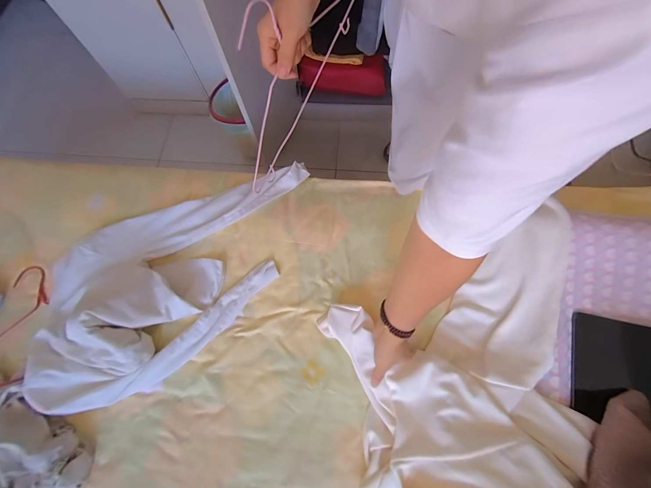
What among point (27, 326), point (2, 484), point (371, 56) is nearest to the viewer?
point (2, 484)

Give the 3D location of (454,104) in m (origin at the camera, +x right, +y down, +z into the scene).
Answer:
(0.204, -0.221, 0.449)

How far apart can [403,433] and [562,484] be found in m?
0.216

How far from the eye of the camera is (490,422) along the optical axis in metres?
0.458

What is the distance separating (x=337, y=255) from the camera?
2.086 feet

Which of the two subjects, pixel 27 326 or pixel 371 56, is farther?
pixel 371 56

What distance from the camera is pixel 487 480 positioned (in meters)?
0.418

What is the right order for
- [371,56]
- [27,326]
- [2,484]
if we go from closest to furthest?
1. [2,484]
2. [27,326]
3. [371,56]

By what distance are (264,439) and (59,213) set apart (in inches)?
25.40

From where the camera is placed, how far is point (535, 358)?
478mm

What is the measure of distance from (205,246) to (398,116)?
0.514 meters

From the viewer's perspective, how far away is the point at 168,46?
128.0 centimetres

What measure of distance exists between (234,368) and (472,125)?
57.7cm

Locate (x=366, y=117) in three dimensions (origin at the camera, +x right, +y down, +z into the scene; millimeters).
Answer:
(174, -539, 1214)

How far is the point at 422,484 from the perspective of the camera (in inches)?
17.50

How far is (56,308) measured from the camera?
1.902 feet

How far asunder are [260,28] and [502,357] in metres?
0.632

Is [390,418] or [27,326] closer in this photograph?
[390,418]

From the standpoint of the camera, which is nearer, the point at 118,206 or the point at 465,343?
the point at 465,343

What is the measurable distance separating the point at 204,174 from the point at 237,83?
25.8cm

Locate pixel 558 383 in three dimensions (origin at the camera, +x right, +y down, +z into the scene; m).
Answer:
(0.396, 0.238, 0.483)

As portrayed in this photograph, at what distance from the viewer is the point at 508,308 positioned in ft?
1.721

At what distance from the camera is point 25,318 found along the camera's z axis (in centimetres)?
58.2
